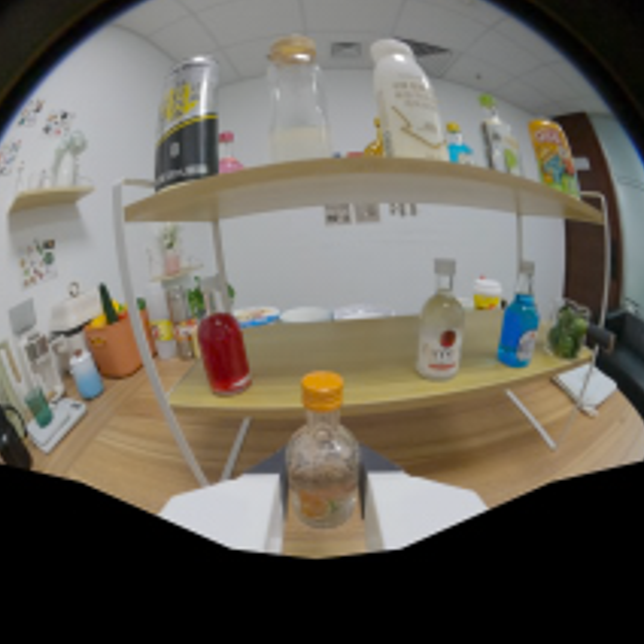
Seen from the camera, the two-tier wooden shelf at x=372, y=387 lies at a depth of 8.3 inches.
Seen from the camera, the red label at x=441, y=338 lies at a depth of 7.5 inches.
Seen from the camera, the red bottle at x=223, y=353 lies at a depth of 7.9 inches.
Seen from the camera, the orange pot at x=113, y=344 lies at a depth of 20.3 inches.
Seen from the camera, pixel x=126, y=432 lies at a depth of 14.1 inches.
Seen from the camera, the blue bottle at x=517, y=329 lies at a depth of 7.5 inches.
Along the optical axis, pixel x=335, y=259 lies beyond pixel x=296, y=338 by 64.6 inches.
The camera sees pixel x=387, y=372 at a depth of 9.1 inches.
